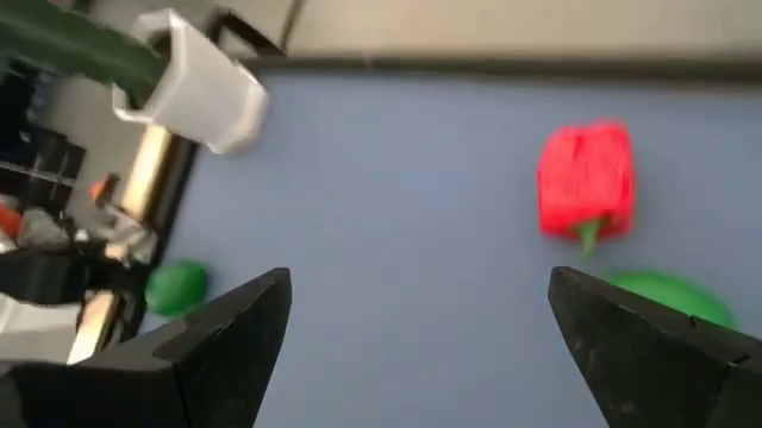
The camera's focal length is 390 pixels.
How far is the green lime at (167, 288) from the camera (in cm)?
50.2
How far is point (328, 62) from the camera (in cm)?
48.7
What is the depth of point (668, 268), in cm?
27.3
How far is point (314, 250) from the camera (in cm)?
45.1
